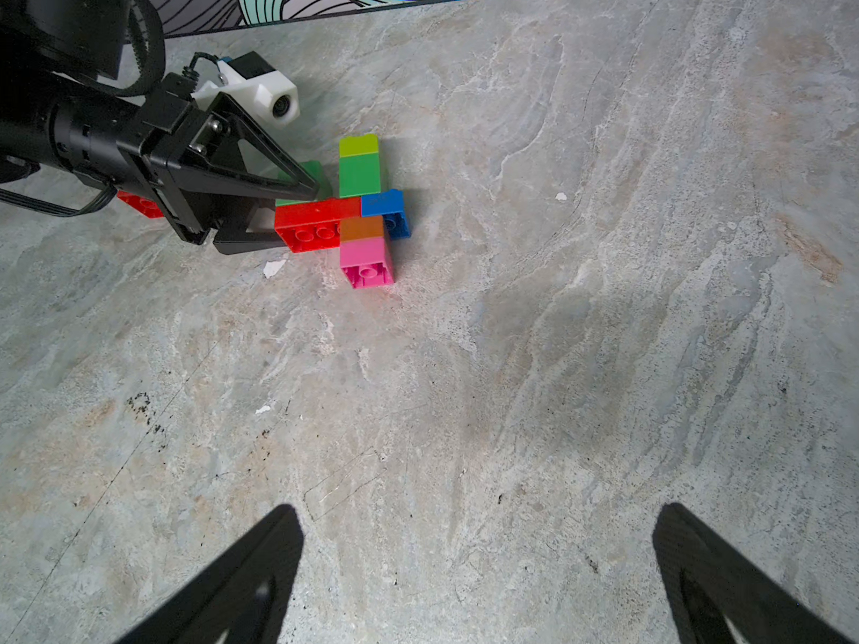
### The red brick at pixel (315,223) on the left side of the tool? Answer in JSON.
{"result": true}

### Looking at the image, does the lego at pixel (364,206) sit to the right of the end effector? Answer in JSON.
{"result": false}

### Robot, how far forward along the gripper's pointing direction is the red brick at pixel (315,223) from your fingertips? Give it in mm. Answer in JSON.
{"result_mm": 218}

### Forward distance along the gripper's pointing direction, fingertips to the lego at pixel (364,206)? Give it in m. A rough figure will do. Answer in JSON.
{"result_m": 0.22}

